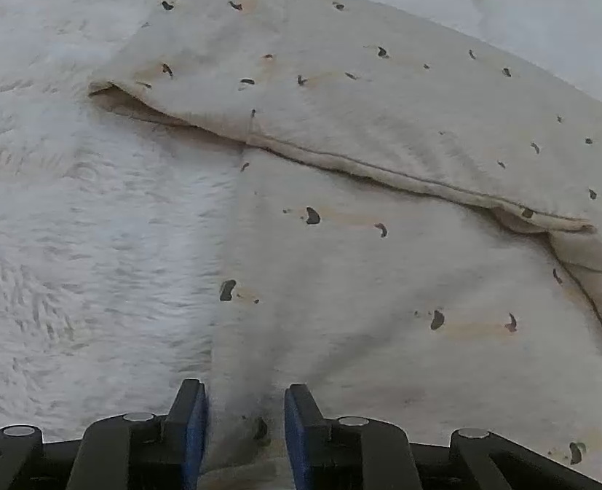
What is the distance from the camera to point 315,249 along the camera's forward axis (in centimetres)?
18.8

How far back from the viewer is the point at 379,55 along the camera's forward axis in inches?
10.83

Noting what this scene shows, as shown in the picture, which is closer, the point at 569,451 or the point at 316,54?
the point at 569,451

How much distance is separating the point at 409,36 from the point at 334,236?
0.163m

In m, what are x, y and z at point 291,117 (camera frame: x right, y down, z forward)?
(-0.004, -0.055, 0.233)

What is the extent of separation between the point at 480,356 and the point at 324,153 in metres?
0.097

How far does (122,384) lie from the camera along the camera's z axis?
15.8 cm

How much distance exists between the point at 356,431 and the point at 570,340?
0.131 meters

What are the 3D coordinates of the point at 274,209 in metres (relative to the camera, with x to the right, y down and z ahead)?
(-0.009, -0.013, 0.195)

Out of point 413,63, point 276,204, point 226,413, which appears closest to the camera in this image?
point 226,413

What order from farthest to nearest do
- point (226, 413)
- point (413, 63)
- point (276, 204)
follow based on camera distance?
point (413, 63)
point (276, 204)
point (226, 413)

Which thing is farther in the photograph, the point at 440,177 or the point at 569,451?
the point at 440,177

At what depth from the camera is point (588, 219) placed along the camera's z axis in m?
0.224

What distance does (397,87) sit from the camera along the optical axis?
25.8 cm

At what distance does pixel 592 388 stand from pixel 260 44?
214mm

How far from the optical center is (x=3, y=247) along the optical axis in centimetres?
17.8

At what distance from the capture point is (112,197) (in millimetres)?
206

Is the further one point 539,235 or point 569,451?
point 539,235

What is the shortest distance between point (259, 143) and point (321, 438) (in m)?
0.149

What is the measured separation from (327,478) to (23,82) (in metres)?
0.246

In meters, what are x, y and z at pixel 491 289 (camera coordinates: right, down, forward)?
(0.071, 0.016, 0.194)

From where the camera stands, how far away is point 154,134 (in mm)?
235

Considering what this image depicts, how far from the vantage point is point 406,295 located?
0.605 ft
